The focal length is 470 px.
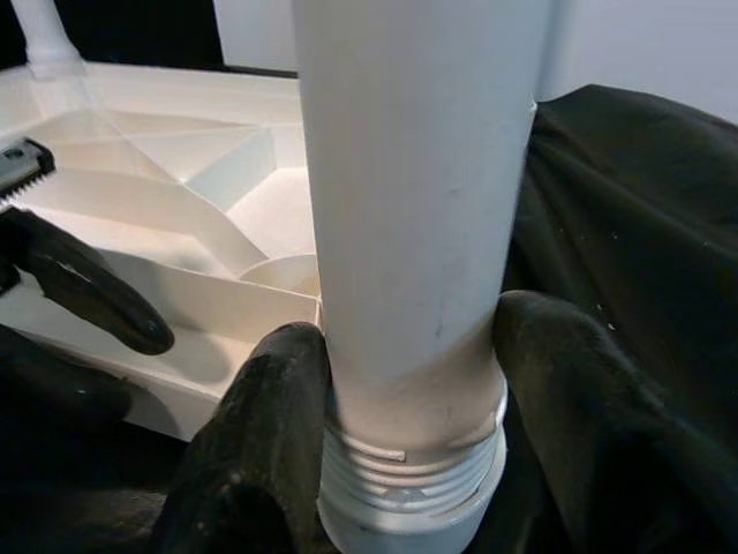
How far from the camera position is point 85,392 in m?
0.142

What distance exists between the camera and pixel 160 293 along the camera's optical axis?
17.9 centimetres

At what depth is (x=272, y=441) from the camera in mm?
62

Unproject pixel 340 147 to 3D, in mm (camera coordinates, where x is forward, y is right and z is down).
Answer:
(70, -4, -19)

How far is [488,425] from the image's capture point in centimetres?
10.1

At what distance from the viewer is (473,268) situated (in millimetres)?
78

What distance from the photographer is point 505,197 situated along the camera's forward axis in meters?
0.075

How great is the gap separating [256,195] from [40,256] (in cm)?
16.1

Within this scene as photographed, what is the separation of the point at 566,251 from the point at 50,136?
1.108 feet

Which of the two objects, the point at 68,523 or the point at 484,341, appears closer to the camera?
the point at 484,341

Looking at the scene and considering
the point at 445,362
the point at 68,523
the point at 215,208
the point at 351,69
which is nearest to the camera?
the point at 351,69

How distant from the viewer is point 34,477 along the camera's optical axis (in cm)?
14.6

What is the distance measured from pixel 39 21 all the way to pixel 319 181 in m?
0.538

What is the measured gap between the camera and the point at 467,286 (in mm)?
80

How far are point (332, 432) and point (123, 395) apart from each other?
8.9 cm

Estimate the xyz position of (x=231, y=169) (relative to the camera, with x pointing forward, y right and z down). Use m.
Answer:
(0.306, -0.090, -0.068)

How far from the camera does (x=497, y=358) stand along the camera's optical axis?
0.293ft

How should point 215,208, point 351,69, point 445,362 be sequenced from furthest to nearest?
1. point 215,208
2. point 445,362
3. point 351,69

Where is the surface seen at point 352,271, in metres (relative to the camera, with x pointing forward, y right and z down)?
(0.079, -0.003, 0.000)

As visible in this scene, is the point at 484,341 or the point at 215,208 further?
the point at 215,208

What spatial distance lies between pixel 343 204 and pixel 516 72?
31mm

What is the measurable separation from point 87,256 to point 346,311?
0.115 m
